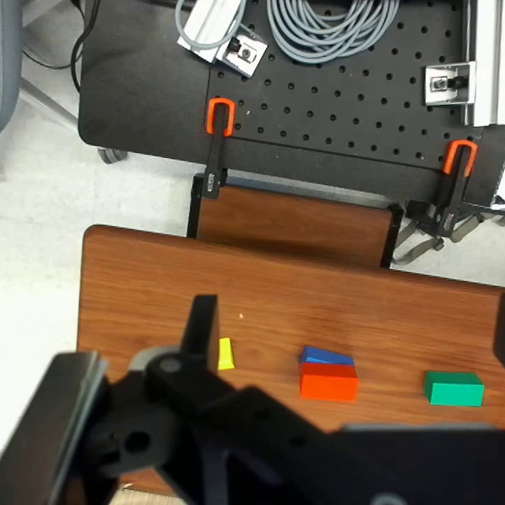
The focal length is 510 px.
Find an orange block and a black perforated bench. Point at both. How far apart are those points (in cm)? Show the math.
Orange block: pixel (328, 381), depth ≈ 58.5 cm
Black perforated bench: pixel (330, 104), depth ≈ 55.6 cm
Gap across the image ≈ 30.7 cm
Depth gap = 58.5 - 55.6 = 2.9 cm
Distance = sqrt(gap across the image^2 + depth gap^2) = sqrt(30.7^2 + 2.9^2) = 30.8 cm
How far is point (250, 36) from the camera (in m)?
0.544
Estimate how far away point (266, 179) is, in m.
1.321
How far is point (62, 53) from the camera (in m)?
1.283
